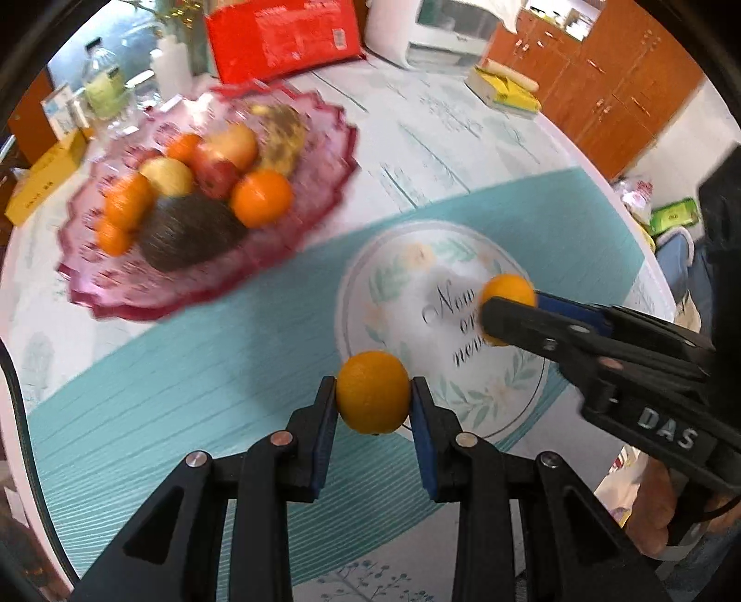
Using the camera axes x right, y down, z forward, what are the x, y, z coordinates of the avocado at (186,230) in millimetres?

(-120, -55, 154)

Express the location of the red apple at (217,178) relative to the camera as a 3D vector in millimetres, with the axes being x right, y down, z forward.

(-110, -99, 170)

